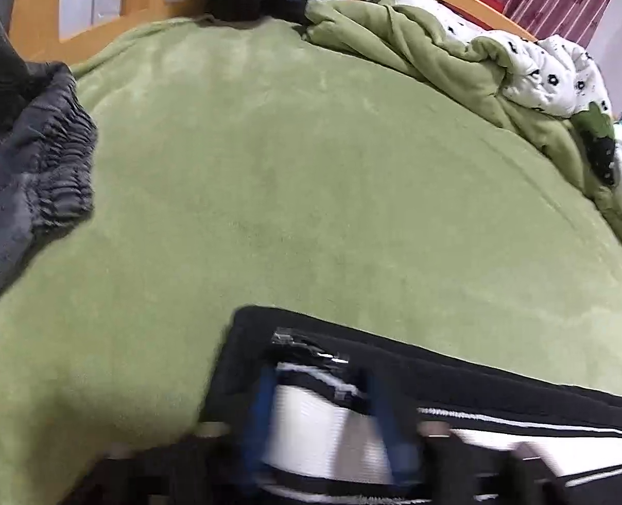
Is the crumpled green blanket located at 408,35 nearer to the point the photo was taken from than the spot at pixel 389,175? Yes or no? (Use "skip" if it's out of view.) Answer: No
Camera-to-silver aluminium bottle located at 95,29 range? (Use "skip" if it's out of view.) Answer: skip
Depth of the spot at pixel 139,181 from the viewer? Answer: About 19.2 cm
